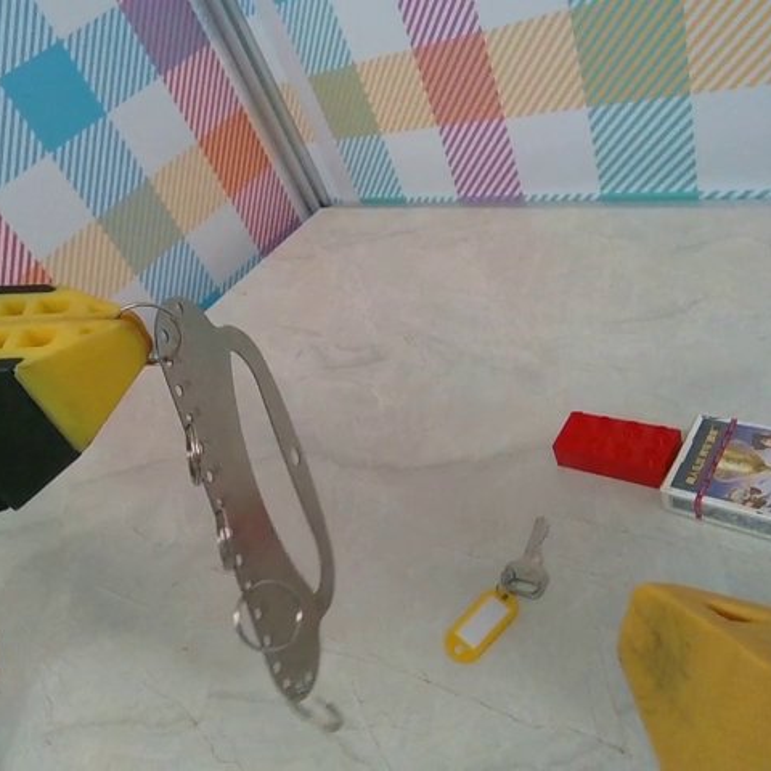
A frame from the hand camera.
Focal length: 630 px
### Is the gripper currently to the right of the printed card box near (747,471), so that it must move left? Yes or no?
No

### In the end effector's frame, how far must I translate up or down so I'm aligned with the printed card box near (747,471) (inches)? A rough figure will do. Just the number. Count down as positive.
4

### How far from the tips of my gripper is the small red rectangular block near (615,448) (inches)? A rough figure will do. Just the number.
13

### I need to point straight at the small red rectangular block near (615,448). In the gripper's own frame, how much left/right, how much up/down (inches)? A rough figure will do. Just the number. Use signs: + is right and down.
(7, 5)

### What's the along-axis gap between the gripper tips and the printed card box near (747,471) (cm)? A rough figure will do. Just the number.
21

